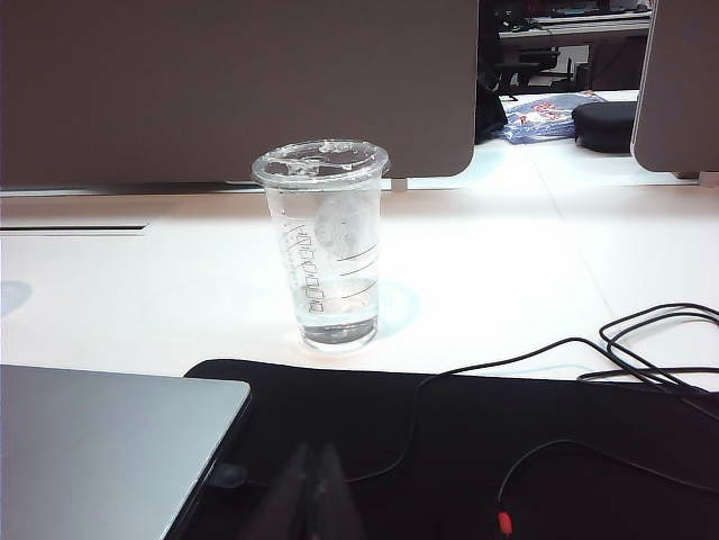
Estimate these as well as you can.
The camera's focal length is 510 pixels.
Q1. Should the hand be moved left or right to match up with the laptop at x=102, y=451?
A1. left

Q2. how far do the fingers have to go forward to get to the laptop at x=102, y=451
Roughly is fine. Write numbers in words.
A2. one hundred twenty-nine millimetres

